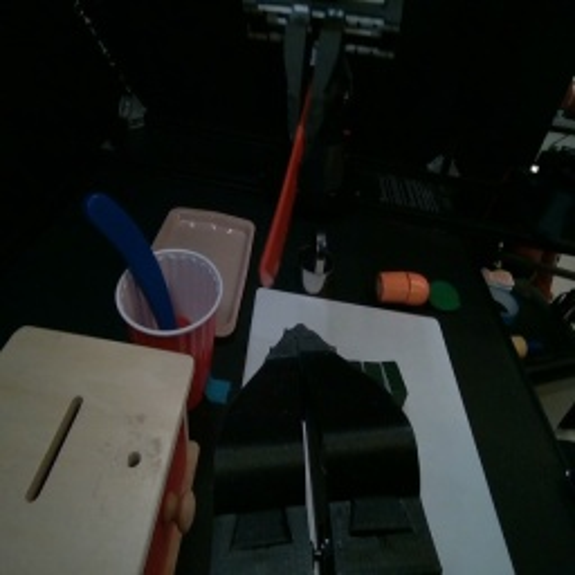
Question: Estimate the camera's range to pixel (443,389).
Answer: About 16.7 in.

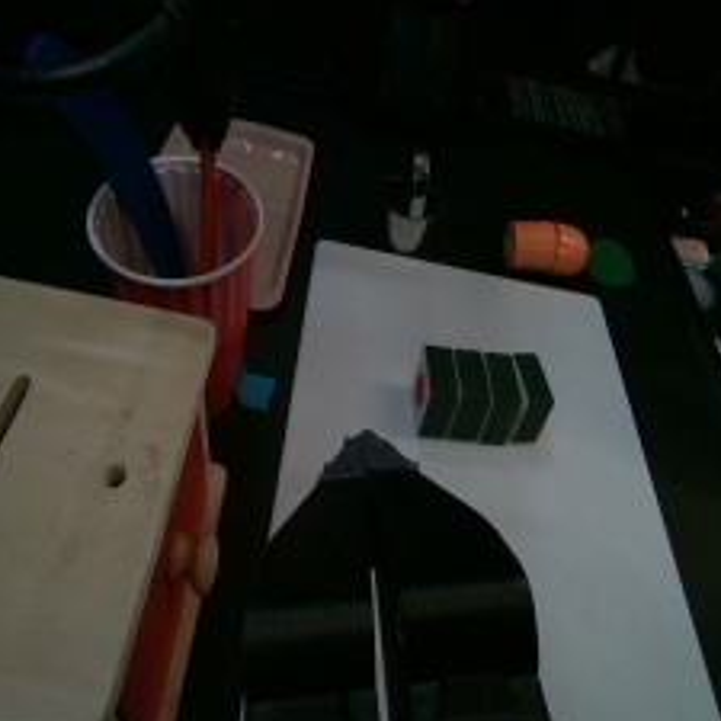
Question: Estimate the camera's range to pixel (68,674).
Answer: About 5.9 in.

